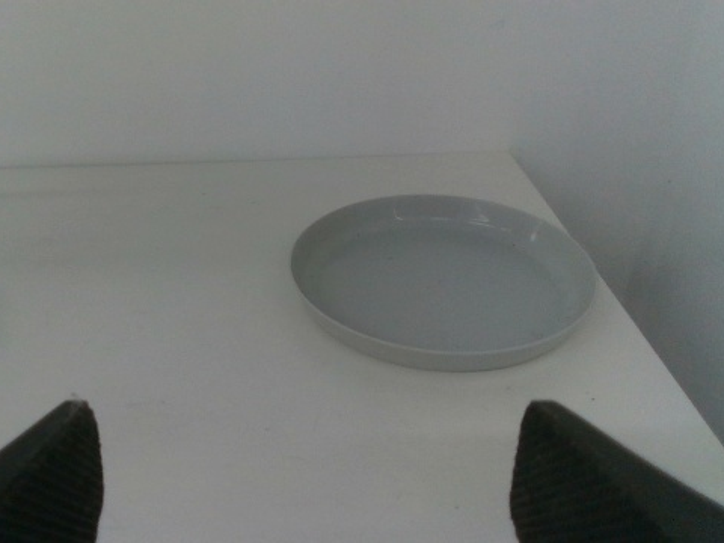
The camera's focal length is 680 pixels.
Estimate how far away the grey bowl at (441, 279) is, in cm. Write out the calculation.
True span: about 17.8 cm
Edge pixels: (292, 261), (590, 304)
Span in pixels = sqrt((590 - 292)^2 + (304 - 261)^2) = 301 px
Depth = focal length * true span / span in pixels = 680 * 17.8 / 301 = 40.2 cm
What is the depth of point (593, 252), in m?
0.675
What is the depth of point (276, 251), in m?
0.487
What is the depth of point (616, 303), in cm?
41.3
